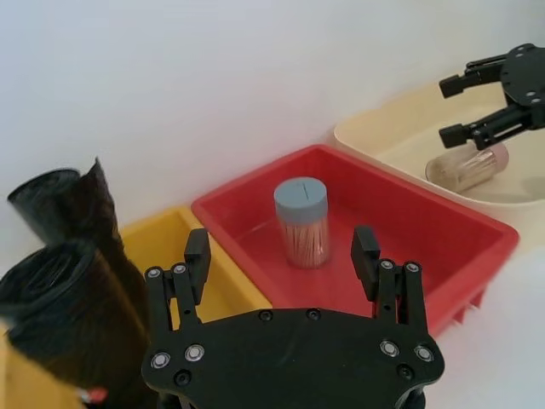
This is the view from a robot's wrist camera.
Question: How much distance lies between pixel (49, 309) and the garbage bag at pixel (60, 319), point to point (m)?
Answer: 0.007 m

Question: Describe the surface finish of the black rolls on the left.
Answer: Shiny, wrinkled plastic

Question: Distance of the garbage bag at pixel (60, 319) from the lens (m)?
Answer: 0.147 m

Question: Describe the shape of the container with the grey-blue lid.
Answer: It is an upright cylinder with a flat, round top.

Question: What's the range from the camera to pixel (438, 116) (m)?
Answer: 0.554 m

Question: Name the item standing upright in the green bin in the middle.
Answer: The bin is red; it holds a toothpick container.

